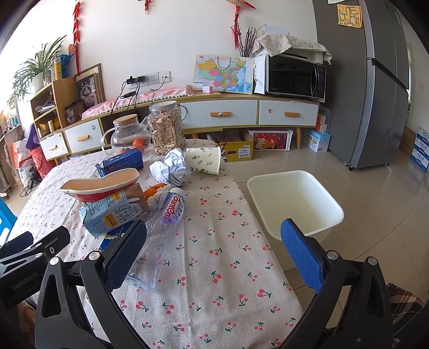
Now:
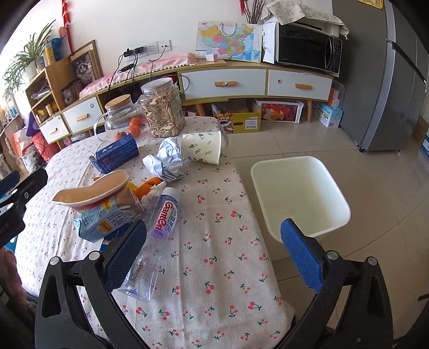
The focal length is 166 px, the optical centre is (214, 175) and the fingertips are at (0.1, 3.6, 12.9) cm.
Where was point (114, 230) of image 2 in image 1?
[118, 226]
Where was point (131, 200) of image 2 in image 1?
[140, 194]
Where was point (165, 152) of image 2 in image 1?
[171, 161]
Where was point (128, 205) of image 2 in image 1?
[138, 198]
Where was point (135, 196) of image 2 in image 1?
[143, 193]
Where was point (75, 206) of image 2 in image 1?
[84, 193]
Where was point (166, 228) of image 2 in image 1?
[174, 217]
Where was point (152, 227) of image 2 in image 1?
[159, 217]
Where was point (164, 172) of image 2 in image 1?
[170, 177]
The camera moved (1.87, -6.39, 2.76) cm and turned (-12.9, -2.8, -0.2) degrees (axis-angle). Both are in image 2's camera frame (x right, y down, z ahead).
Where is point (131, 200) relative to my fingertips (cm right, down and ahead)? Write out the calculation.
In image 1: (140, 194)
Lens distortion: noticeable, but triangulation still works here
Without the rotation = (140, 194) rotated by (12.9, 2.8, 0.2) degrees = (150, 156)
Disparity in y = 156 - 200 = -44 px
Pixels from centre = 156 - 175 = -19 px
Depth = (focal length * move down - pixels from centre * move ahead) / disparity = (166 * (-6.39) - (-19) * 2.76) / (-44) = (-1060.74 - (-52.44)) / (-44) = -1008.3 / (-44) = 22.9 cm
Right of the camera ≈ -12.7 cm
Down from the camera ≈ 3.9 cm
Offset = (right, down, depth) - fingertips = (-12.7, 3.9, 22.9) - (0.1, 3.6, 12.9) = (-12.8, 0.3, 10.0) cm
Would the fingertips close on that exact spot? no
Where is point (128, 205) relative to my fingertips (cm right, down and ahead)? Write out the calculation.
In image 1: (138, 198)
Lens distortion: noticeable, but triangulation still works here
Without the rotation = (138, 198) rotated by (12.9, 2.8, 0.2) degrees = (148, 160)
Disparity in y = 160 - 205 = -45 px
Pixels from centre = 160 - 175 = -15 px
Depth = (focal length * move down - pixels from centre * move ahead) / disparity = (166 * (-6.39) - (-15) * 2.76) / (-45) = (-1060.74 - (-41.4)) / (-45) = -1019.34 / (-45) = 22.7 cm
Right of the camera ≈ -13.2 cm
Down from the camera ≈ 4.6 cm
Offset = (right, down, depth) - fingertips = (-13.2, 4.6, 22.7) - (0.1, 3.6, 12.9) = (-13.3, 1.0, 9.8) cm
Would the fingertips close on that exact spot? no
